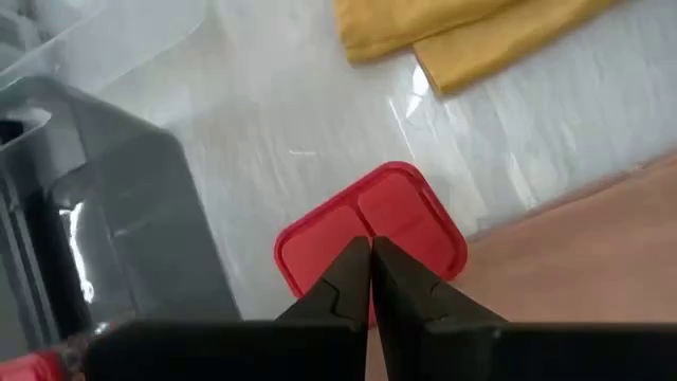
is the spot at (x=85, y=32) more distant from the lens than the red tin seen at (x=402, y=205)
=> yes
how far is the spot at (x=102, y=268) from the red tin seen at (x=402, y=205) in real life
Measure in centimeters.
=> 23.4 cm
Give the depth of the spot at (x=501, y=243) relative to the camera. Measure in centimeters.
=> 17.7 cm
